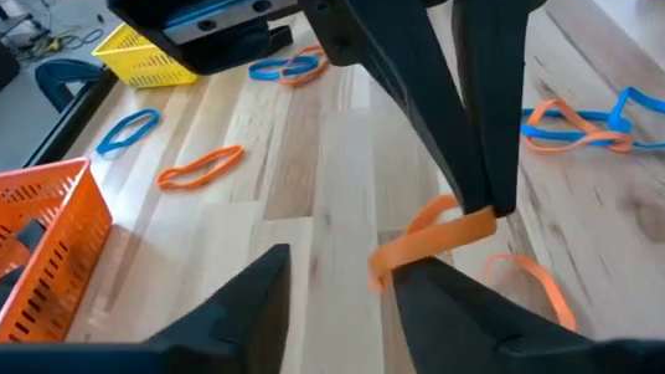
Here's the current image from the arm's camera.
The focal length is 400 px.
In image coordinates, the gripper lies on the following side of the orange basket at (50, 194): right.
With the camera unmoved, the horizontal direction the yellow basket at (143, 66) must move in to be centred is right.
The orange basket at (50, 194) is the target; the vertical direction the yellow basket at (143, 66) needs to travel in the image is down.
